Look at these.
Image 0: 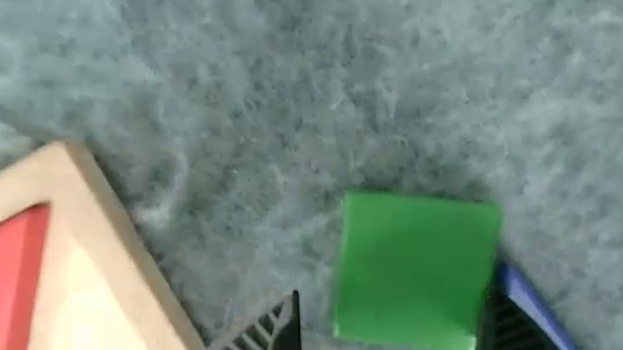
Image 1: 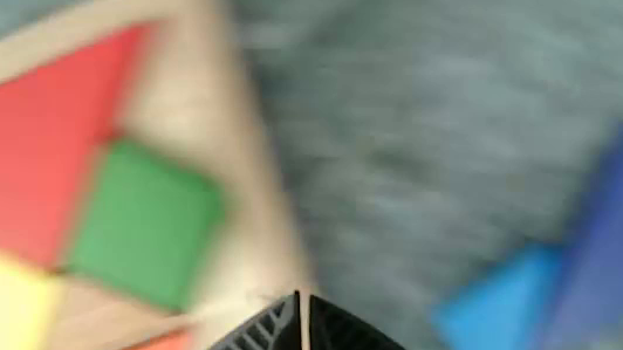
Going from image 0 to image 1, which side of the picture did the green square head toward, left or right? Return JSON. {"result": "left"}
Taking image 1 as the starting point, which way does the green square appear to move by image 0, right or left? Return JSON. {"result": "right"}
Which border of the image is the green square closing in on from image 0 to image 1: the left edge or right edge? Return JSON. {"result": "left edge"}
